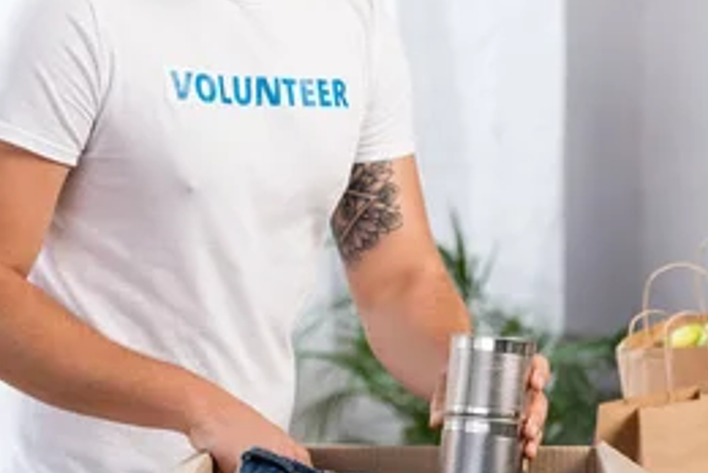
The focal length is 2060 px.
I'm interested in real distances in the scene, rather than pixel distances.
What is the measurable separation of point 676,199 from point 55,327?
3493 mm

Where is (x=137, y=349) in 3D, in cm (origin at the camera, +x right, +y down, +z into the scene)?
(-20, 10, 196)

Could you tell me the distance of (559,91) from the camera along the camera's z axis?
4882 mm

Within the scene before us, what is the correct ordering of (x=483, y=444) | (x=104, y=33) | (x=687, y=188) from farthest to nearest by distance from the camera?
(x=687, y=188) > (x=104, y=33) > (x=483, y=444)

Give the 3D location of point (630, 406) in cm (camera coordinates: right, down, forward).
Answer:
(27, 17, 205)

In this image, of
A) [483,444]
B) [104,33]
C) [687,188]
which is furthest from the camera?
[687,188]

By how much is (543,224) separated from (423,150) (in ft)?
1.11

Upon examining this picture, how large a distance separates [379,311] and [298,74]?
277mm

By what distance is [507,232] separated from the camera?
487 cm

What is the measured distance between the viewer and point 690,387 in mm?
2208

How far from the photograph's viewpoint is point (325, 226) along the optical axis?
2.09 meters

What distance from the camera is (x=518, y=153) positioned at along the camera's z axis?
16.0ft

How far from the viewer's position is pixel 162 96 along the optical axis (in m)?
1.92

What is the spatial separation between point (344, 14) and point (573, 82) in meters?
2.91

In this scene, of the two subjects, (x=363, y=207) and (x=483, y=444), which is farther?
(x=363, y=207)

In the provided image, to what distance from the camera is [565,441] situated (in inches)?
178

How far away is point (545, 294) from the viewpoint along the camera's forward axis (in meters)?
4.91

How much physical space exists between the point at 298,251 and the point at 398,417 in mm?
2638

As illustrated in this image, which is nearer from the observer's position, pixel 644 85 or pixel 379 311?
pixel 379 311

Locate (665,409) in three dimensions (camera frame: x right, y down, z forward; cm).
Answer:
(31, 17, 206)

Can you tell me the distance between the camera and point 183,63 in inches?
76.0

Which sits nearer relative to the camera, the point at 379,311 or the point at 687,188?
the point at 379,311

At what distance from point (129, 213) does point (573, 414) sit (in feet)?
9.31
